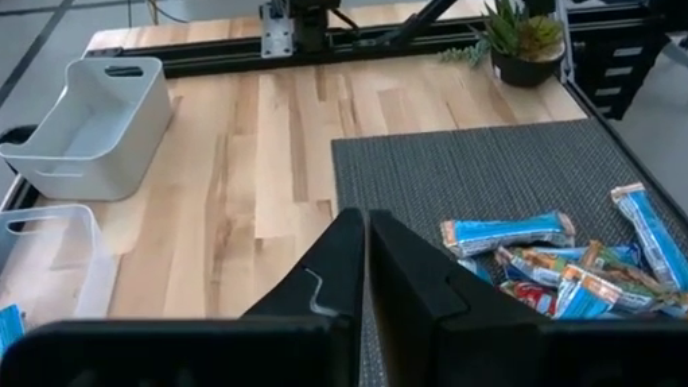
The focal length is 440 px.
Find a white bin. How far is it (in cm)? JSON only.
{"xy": [82, 159], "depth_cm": 46.6}
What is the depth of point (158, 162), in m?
0.566
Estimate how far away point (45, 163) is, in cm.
47.9
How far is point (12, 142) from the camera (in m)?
0.556
